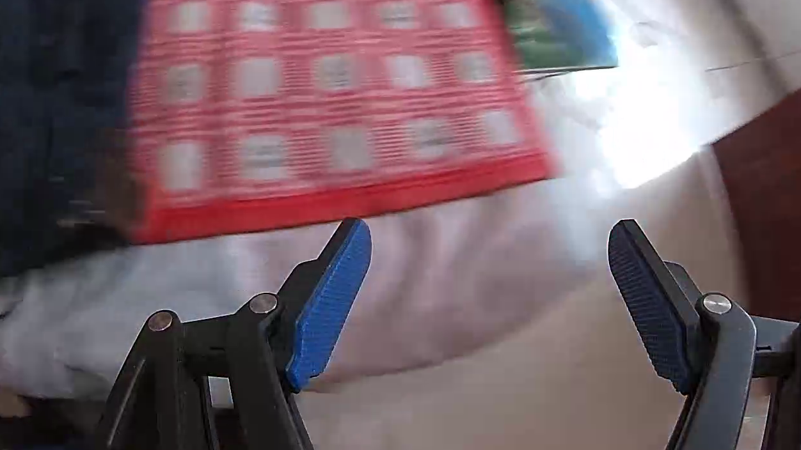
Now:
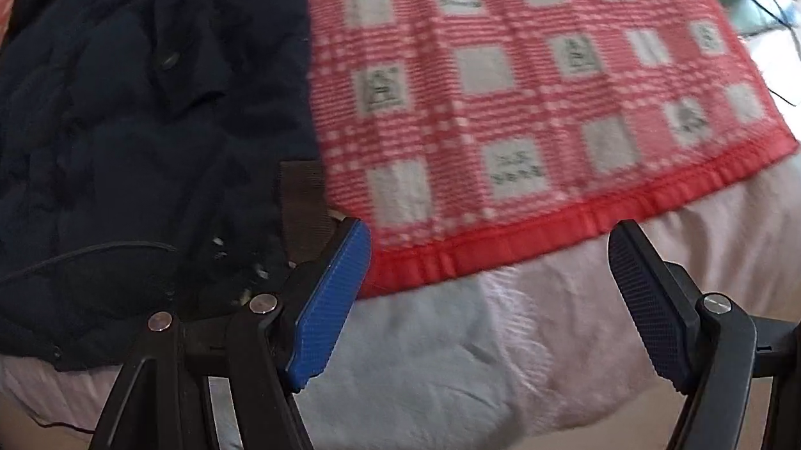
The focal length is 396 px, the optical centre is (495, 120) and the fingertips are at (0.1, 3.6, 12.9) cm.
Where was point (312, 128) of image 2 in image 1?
[127, 109]
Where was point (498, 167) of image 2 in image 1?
[251, 155]
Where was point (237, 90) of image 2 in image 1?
[87, 71]
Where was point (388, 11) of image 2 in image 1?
[205, 21]
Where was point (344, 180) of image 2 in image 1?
[142, 151]
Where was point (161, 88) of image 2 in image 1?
[37, 61]
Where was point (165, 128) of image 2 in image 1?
[37, 94]
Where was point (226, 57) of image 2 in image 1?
[87, 43]
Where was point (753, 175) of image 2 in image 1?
[493, 192]
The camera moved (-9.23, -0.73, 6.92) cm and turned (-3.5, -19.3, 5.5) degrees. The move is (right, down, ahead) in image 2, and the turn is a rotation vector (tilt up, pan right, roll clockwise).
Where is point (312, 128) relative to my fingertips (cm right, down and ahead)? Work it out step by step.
Same point in image 1: (127, 109)
Lens distortion: too large to triangulate
Depth ≈ 21.0 cm
Right of the camera ≈ -10.5 cm
Down from the camera ≈ 0.5 cm
From the fingertips = (right, down, depth) - fingertips = (-10.5, 0.5, 21.0) - (0.1, 3.6, 12.9) = (-10.6, -3.1, 8.1) cm
If I closed now, would that point be between the fingertips? no
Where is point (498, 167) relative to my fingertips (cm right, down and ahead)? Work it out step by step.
Same point in image 1: (251, 155)
Lens distortion: too large to triangulate
Depth ≈ 25.3 cm
Right of the camera = (x - centre x) × depth / focal length = (498 - 495) × 25.3 / 396 = 0.2 cm
Down from the camera = (y - centre y) × depth / focal length = (167 - 120) × 25.3 / 396 = 3.0 cm
From the fingertips = (right, down, depth) - fingertips = (0.2, 3.0, 25.3) - (0.1, 3.6, 12.9) = (0.1, -0.6, 12.4) cm
If I closed now, would that point be between the fingertips? no
